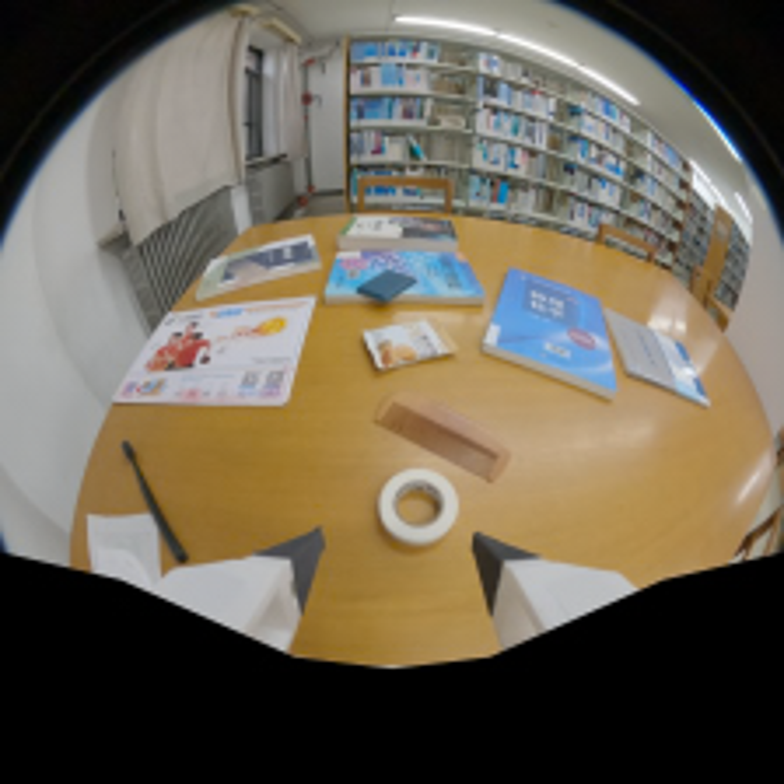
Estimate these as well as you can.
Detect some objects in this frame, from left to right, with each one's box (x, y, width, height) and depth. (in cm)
black pen: [122, 441, 67, 123], 19.8 cm
blue book: [326, 252, 157, 52], 49.5 cm
wooden chair: [357, 175, 95, 39], 95.5 cm
dark blue card: [357, 270, 59, 31], 45.9 cm
white tape roll: [378, 469, 80, 77], 25.4 cm
blue book: [483, 270, 133, 129], 41.5 cm

